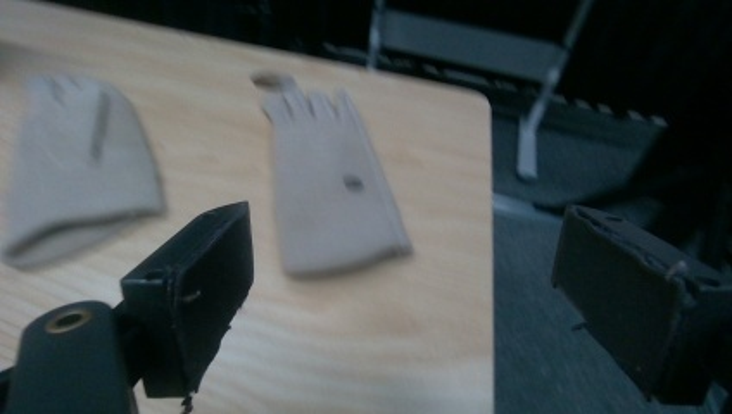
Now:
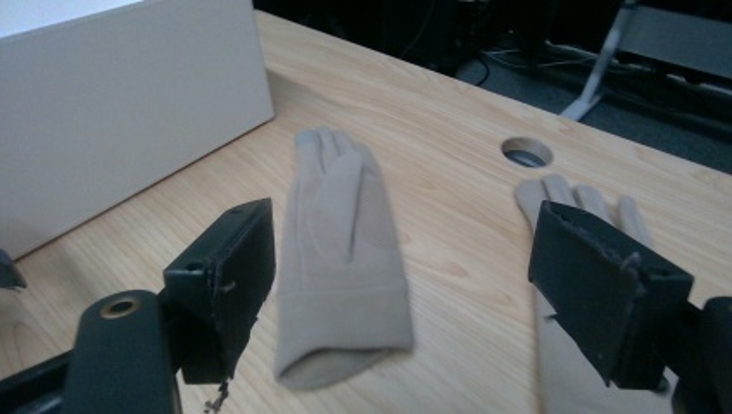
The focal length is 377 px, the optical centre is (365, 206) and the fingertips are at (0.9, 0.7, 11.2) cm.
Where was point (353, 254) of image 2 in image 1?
[97, 158]
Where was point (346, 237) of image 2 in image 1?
[87, 146]
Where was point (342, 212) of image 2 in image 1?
[83, 129]
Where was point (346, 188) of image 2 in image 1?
[86, 112]
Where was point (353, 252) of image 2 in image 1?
[98, 157]
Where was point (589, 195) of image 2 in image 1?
[318, 100]
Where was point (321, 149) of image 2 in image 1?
[57, 89]
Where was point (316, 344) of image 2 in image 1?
[51, 220]
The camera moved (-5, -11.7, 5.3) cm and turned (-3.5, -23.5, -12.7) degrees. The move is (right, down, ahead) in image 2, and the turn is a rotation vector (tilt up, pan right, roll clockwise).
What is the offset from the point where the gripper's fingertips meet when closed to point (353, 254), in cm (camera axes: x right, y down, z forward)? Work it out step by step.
Match in image 1: (97, 158)
Lens distortion: small
With the camera's turn undone = (97, 158) rotated by (3.5, 23.5, 12.7) degrees = (299, 110)
Disparity in y = 110 - 254 = -144 px
Pixels from centre = 110 - 206 = -96 px
Depth = (focal length * move down - pixels from centre * move ahead) / disparity = (377 * (-11.7) - (-96) * 5.3) / (-144) = (-4410.9 - (-508.8)) / (-144) = -3902.1 / (-144) = 27.1 cm
Right of the camera = (x - centre x) * depth / focal length = (353 - 365) * 27.1 / 377 = -0.9 cm
Down from the camera = (y - centre y) * depth / focal length = (254 - 206) * 27.1 / 377 = 3.5 cm
Offset = (right, down, depth) - fingertips = (-0.9, 3.5, 27.1) - (0.9, 0.7, 11.2) = (-1.8, 2.8, 15.9) cm
Is that point where the fingertips would close? no
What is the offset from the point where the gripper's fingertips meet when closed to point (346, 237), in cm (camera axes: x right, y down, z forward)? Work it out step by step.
Match in image 1: (87, 146)
Lens distortion: small
With the camera's turn undone = (87, 146) rotated by (3.5, 23.5, 12.7) degrees = (294, 99)
Disparity in y = 99 - 237 = -138 px
Pixels from centre = 99 - 206 = -107 px
Depth = (focal length * move down - pixels from centre * move ahead) / disparity = (377 * (-11.7) - (-107) * 5.3) / (-138) = (-4410.9 - (-567.1)) / (-138) = -3843.8 / (-138) = 27.9 cm
Right of the camera = (x - centre x) * depth / focal length = (346 - 365) * 27.9 / 377 = -1.4 cm
Down from the camera = (y - centre y) * depth / focal length = (237 - 206) * 27.9 / 377 = 2.3 cm
Offset = (right, down, depth) - fingertips = (-1.4, 2.3, 27.9) - (0.9, 0.7, 11.2) = (-2.3, 1.6, 16.7) cm
Is that point where the fingertips would close? no
